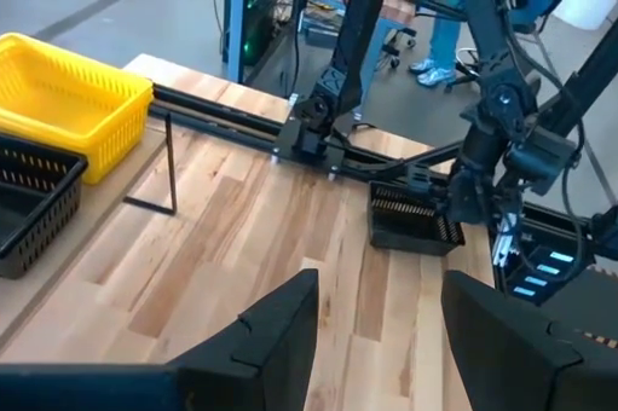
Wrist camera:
Question: How far past the fingertips, in the pointing direction, is the black basket at (x=19, y=174)?
Answer: Looks like 25.1 cm.

Question: can u tell if the black basket at (x=19, y=174) is left or right of gripper
Answer: Should be left.

